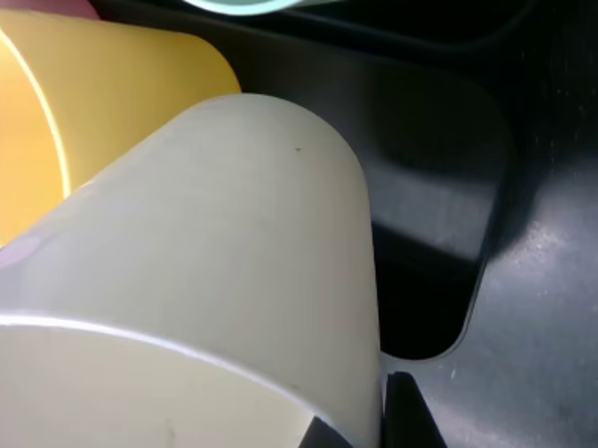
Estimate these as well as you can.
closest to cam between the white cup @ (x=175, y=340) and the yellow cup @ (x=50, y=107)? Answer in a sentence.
When the white cup @ (x=175, y=340) and the yellow cup @ (x=50, y=107) are compared by distance to the camera, the closer is the white cup.
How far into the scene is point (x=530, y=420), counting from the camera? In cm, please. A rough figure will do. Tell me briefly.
In camera coordinates, point (x=530, y=420) has a depth of 19 cm.
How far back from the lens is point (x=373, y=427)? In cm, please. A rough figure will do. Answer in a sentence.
In this image, the depth of point (x=373, y=427) is roughly 7 cm.
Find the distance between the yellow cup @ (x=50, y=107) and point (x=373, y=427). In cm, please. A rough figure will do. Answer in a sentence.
The distance separating the yellow cup @ (x=50, y=107) and point (x=373, y=427) is roughly 12 cm.
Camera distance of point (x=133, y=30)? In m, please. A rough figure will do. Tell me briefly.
Point (x=133, y=30) appears at a camera distance of 0.19 m.
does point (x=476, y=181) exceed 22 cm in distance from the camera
no
